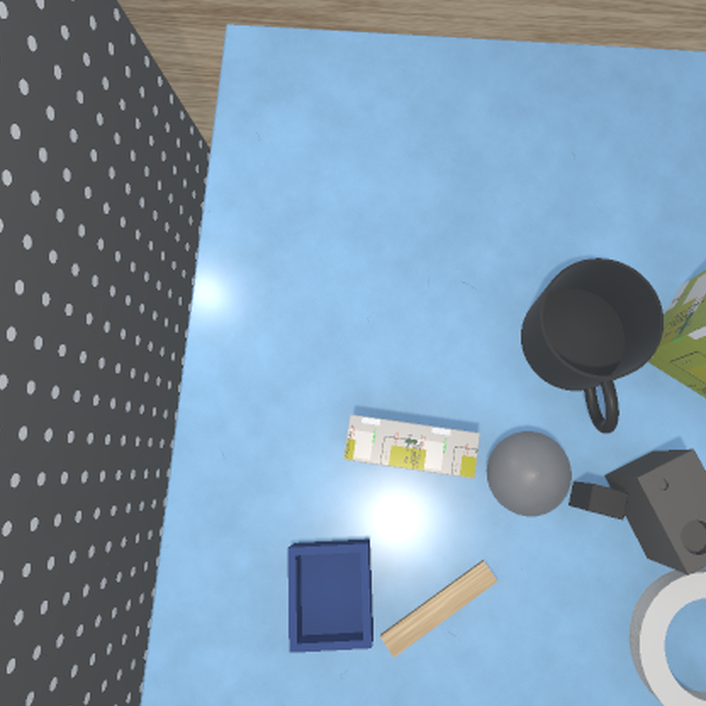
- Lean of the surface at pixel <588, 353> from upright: 90°
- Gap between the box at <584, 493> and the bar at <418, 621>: 8.4 centimetres
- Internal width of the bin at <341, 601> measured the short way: 5.1 centimetres
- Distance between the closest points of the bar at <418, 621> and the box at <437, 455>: 6.8 centimetres
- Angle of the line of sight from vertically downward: 11°
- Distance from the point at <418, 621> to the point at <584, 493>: 16.8 centimetres
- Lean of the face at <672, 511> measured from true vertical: 90°
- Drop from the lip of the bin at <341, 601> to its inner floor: 2.4 centimetres
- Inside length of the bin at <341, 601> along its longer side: 6.5 centimetres
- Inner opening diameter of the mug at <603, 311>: 8.9 centimetres
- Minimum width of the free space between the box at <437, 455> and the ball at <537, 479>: 1.2 centimetres
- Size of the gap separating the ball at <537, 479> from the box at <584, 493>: 1.1 centimetres
